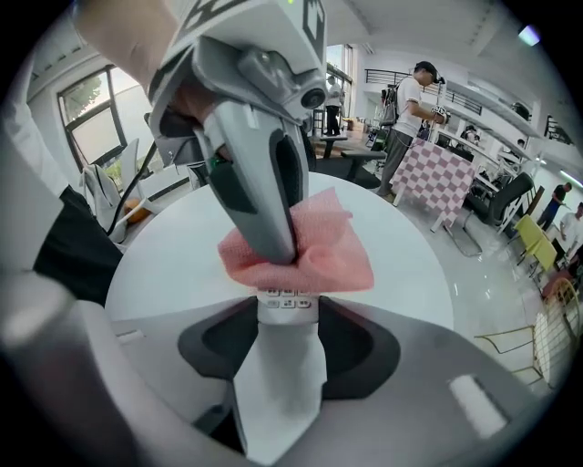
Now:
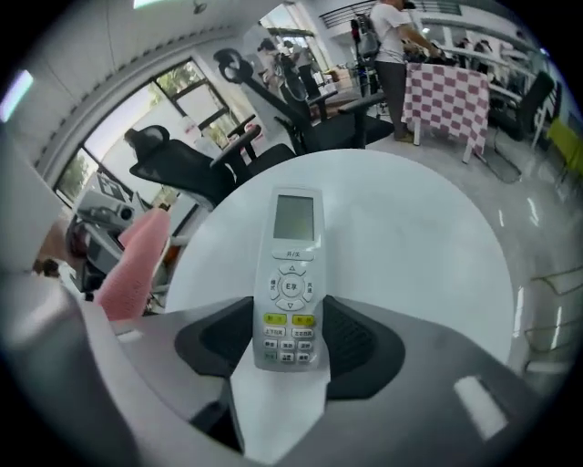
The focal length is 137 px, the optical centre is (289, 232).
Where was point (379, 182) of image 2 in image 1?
[367, 217]
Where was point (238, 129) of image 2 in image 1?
hidden
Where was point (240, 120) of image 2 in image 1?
hidden
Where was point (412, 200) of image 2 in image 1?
[389, 235]
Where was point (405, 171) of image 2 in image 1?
[387, 215]
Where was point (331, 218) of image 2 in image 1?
hidden
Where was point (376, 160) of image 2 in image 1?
[367, 201]
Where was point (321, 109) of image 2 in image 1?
[327, 148]
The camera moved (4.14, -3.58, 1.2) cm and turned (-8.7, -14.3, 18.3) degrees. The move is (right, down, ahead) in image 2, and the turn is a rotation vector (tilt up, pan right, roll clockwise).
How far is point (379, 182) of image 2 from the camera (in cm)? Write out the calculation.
In image 1: (367, 217)
Lens distortion: too large to triangulate
Estimated depth ~ 15.1 cm
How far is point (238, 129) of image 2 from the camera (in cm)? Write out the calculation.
In image 1: hidden, so can't triangulate
Estimated depth ~ 73.7 cm
